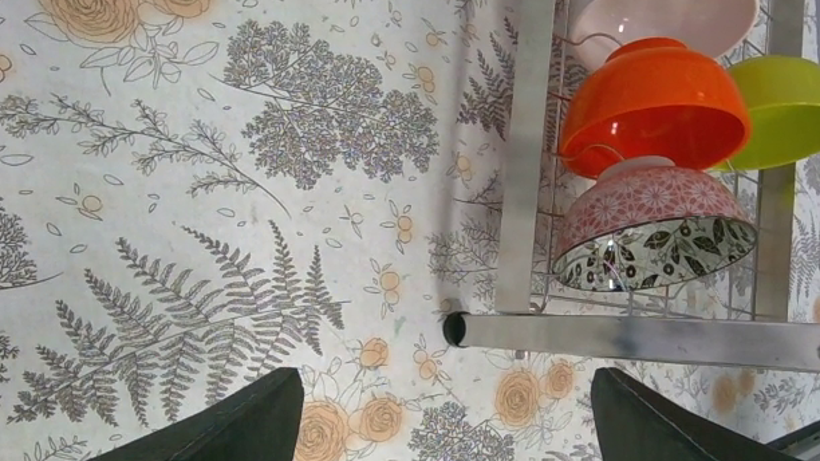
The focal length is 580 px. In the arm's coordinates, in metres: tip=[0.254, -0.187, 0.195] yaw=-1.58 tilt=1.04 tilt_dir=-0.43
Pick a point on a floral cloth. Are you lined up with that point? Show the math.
Floral cloth: at (197, 145)
Where the gripper would land if lowered straight down: (248, 343)
Gap right in the image ~ -0.027 m
Gap up in the image ~ 0.099 m
Image right, in the arm's axes = (cos(yaw), sin(yaw)) = (cos(-1.58), sin(-1.58)) = (-0.009, -1.000)
Image up, in the arm's axes = (-sin(yaw), cos(yaw)) = (1.000, -0.009)
Move = gap right * image right + gap up * image up = -0.027 * (-0.009, -1.000) + 0.099 * (1.000, -0.009) = (0.099, 0.026) m
Goal = tip + move = (0.254, -0.187) + (0.099, 0.026) = (0.353, -0.161) m
Distance to move = sqrt(0.099**2 + 0.026**2) = 0.102 m
Lined up (within 0.02 m)? 0.102 >= 0.02, so no
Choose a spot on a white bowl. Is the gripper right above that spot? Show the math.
White bowl: at (690, 6)
Where the gripper would land if lowered straight down: (248, 343)
Gap right in the image ~ 0.213 m
Gap up in the image ~ 0.196 m
Image right, in the arm's axes = (cos(yaw), sin(yaw)) = (cos(-1.58), sin(-1.58)) = (-0.009, -1.000)
Image up, in the arm's axes = (-sin(yaw), cos(yaw)) = (1.000, -0.009)
Move = gap right * image right + gap up * image up = 0.213 * (-0.009, -1.000) + 0.196 * (1.000, -0.009) = (0.194, -0.215) m
Goal = tip + move = (0.254, -0.187) + (0.194, -0.215) = (0.448, -0.402) m
Distance to move = sqrt(0.194**2 + (-0.215)**2) = 0.290 m
Lined up (within 0.02 m)? 0.290 >= 0.02, so no
